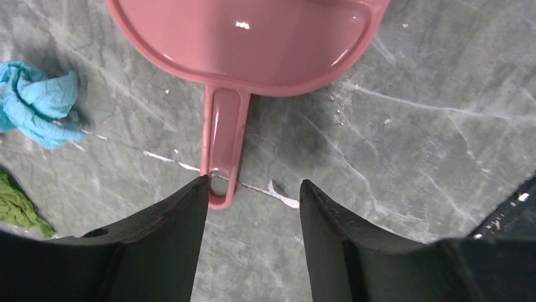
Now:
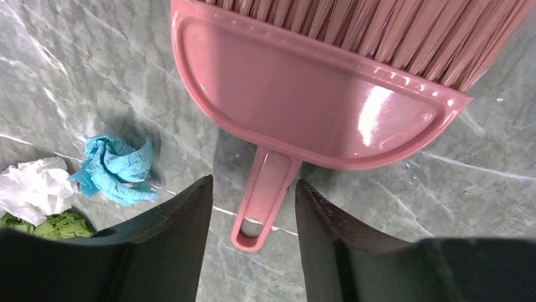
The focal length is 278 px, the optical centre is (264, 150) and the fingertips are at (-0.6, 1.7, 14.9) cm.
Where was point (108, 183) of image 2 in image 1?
[22, 114]
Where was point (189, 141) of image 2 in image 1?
[116, 76]
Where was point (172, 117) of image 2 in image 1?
[97, 47]
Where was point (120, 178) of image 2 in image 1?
[38, 110]
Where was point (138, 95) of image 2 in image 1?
[59, 21]
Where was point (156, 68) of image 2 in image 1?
out of view
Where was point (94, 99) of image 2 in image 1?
[10, 27]
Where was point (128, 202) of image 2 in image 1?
[50, 142]
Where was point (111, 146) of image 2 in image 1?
[27, 74]
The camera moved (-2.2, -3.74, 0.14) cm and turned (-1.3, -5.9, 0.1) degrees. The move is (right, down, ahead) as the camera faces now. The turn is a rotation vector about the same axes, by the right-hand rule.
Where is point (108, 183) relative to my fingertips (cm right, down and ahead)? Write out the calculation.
Match in image 1: (22, 114)
Lens distortion: small
With the camera's turn undone = (22, 114) rotated by (1.3, 5.9, -0.1) degrees = (68, 111)
Parallax in y = 111 - 183 = -72 px
Pixels from centre = 111 - 150 = -39 px
Depth = (focal length * move down - pixels from centre * move ahead) / parallax = (278 * (-3.74) - (-39) * 0.14) / (-72) = (-1039.72 - (-5.46)) / (-72) = -1034.26 / (-72) = 14.4 cm
Right of the camera = (x - centre x) * depth / focal length = (108 - 264) * 14.4 / 278 = -8.1 cm
Down from the camera = (y - centre y) * depth / focal length = (183 - 150) * 14.4 / 278 = 1.7 cm
From the fingertips = (right, down, depth) - fingertips = (-8.1, 1.7, 14.4) - (-0.6, 1.7, 14.9) = (-7.5, 0.0, -0.5) cm
Would closing now pinch that exact spot? no
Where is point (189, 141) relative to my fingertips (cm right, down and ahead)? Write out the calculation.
Match in image 1: (116, 76)
Lens distortion: small
With the camera's turn undone = (116, 76) rotated by (1.3, 5.9, -0.1) degrees = (150, 73)
Parallax in y = 73 - 141 = -68 px
Pixels from centre = 73 - 150 = -77 px
Depth = (focal length * move down - pixels from centre * move ahead) / parallax = (278 * (-3.74) - (-77) * 0.14) / (-68) = (-1039.72 - (-10.78)) / (-68) = -1028.94 / (-68) = 15.1 cm
Right of the camera = (x - centre x) * depth / focal length = (189 - 264) * 15.1 / 278 = -4.1 cm
Down from the camera = (y - centre y) * depth / focal length = (141 - 150) * 15.1 / 278 = -0.5 cm
From the fingertips = (right, down, depth) - fingertips = (-4.1, -0.5, 15.1) - (-0.6, 1.7, 14.9) = (-3.5, -2.2, 0.2) cm
Would closing now pinch that exact spot? no
